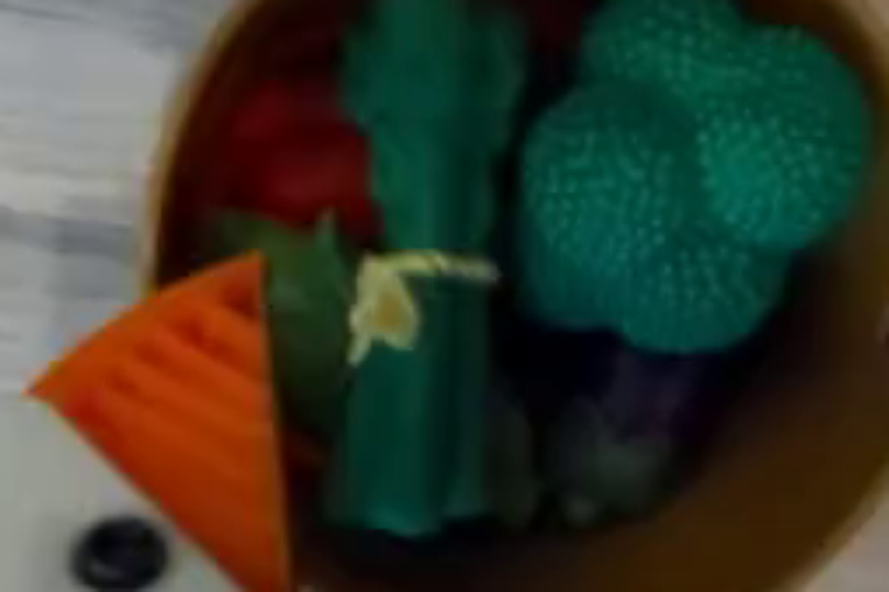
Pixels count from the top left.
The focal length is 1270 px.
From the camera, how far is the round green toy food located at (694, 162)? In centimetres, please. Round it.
21 cm
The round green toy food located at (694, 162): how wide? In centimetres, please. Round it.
5 cm
